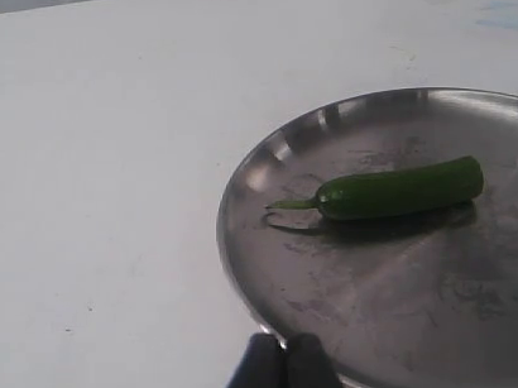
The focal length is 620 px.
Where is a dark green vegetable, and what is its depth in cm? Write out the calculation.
Position in the image: (402, 191)
Edge pixels: (286, 209), (482, 178)
Size in the image = sqrt((482 - 286)^2 + (209 - 178)^2) = 198 px
Real size ≈ 11.6 cm
Depth = focal length * real size / size in the image = 620 * 11.6 / 198 = 36.3 cm
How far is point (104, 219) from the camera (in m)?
0.381
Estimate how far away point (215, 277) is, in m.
0.336
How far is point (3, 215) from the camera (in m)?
0.391
